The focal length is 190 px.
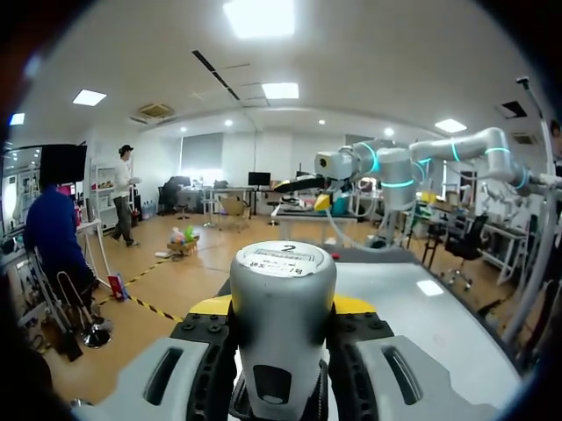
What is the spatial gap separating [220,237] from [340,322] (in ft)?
11.062

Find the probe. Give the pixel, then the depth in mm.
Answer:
(283,290), 64 mm

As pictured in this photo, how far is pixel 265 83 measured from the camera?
2.439m

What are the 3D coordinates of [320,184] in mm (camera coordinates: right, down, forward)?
(95, -88, 488)

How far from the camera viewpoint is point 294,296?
6.5 centimetres

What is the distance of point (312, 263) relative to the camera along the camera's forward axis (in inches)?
2.99

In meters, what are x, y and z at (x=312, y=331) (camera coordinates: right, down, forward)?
(0.012, 0.051, 0.070)

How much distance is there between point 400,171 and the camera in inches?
16.61

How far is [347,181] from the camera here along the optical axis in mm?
464

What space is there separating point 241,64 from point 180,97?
5.035 ft

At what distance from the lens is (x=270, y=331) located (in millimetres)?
68

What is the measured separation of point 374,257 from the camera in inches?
25.22

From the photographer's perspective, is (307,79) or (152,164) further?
(152,164)

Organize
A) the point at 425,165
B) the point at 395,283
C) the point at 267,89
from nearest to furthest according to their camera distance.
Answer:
the point at 395,283, the point at 425,165, the point at 267,89

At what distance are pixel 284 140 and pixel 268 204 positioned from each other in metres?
1.815

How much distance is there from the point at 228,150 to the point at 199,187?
132.9 centimetres

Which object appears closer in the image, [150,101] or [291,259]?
[291,259]

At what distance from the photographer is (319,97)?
292.9cm
